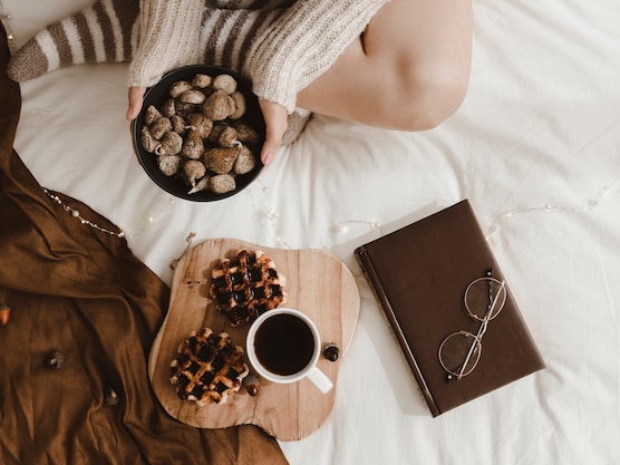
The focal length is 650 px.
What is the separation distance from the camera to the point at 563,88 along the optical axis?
3.15 ft

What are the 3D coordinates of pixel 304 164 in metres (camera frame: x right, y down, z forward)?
(-0.01, -0.10, 0.99)

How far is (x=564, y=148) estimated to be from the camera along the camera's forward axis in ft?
3.14

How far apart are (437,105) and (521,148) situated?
16cm

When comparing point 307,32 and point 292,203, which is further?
point 292,203

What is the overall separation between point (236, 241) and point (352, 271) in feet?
0.58

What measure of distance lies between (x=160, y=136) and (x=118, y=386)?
0.37 metres

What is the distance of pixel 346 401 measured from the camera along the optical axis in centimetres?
92

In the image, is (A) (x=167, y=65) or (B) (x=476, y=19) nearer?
(A) (x=167, y=65)

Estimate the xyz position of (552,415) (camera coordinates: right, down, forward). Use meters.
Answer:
(0.34, 0.25, 0.91)

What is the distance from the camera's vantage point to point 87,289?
0.90 meters

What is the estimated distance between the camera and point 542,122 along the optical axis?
962 mm

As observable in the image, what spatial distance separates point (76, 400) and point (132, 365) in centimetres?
9

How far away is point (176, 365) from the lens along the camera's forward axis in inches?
34.3

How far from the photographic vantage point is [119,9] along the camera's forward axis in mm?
940

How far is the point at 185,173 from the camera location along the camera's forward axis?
0.77m

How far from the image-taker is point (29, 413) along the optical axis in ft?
2.89

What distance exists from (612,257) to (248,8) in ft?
2.08

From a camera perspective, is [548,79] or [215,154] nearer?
[215,154]

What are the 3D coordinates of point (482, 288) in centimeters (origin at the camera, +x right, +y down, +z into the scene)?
(24, 8, 91)

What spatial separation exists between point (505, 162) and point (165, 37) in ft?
1.68
